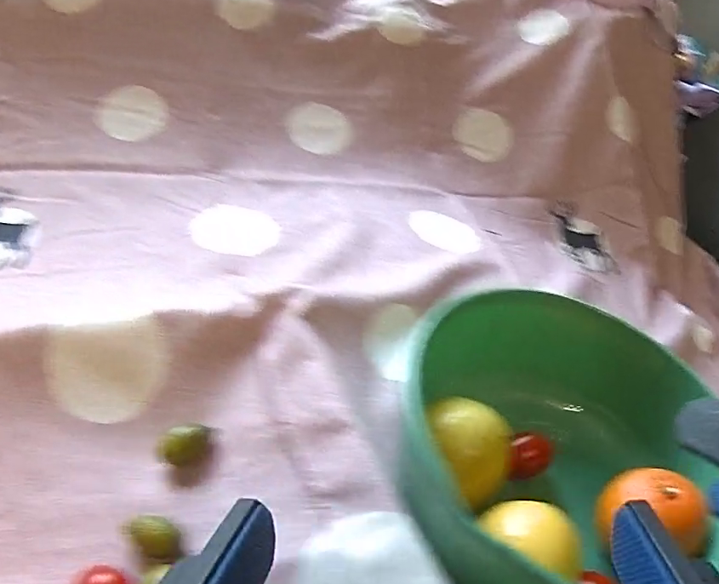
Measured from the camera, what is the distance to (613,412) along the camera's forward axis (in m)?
0.304

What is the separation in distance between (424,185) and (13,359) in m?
0.435

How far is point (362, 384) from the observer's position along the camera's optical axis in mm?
297

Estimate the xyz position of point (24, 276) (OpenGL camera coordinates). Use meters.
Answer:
(-0.235, 0.020, -0.310)

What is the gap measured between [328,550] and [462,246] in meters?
0.337

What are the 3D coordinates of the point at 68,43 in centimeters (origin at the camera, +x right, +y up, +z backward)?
(-31.0, 26.4, -43.7)

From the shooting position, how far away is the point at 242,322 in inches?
11.48

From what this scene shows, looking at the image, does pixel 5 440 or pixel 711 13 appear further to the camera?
pixel 711 13

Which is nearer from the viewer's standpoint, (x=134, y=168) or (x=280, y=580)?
(x=280, y=580)

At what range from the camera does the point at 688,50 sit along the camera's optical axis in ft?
2.220

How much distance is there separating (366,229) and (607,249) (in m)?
0.315

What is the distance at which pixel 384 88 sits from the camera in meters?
0.589

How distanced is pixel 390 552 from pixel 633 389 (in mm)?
198

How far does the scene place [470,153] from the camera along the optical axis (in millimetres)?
598

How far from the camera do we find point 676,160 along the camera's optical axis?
63.1 cm

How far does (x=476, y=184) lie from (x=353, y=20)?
26.1 centimetres

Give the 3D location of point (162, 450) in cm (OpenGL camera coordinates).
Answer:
(-9.8, -7.2, -23.1)

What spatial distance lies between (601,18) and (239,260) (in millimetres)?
575

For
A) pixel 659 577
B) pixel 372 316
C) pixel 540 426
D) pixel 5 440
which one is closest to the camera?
pixel 659 577

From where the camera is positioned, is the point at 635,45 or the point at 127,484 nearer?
the point at 127,484

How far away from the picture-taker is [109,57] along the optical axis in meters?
0.458

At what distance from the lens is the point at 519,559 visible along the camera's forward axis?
15.2cm

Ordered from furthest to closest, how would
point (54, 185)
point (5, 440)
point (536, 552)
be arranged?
point (54, 185) > point (5, 440) > point (536, 552)
